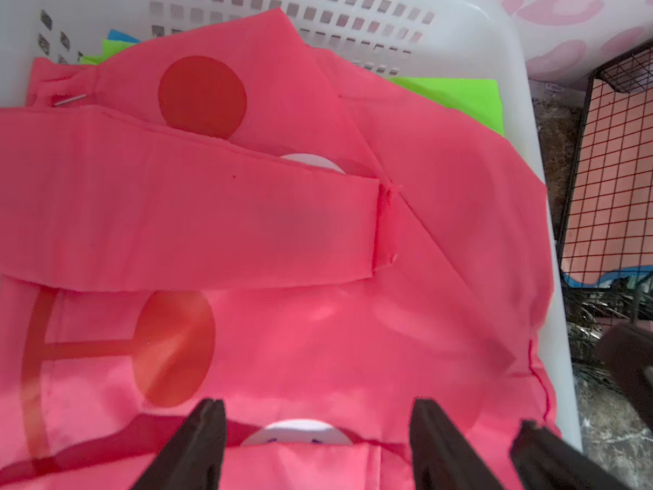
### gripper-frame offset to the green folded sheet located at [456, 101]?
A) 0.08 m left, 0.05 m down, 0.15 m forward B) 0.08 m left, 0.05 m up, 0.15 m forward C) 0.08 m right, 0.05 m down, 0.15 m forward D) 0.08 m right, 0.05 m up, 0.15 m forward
D) 0.08 m right, 0.05 m up, 0.15 m forward

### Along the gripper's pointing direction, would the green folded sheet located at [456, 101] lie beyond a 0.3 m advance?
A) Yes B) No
B) No

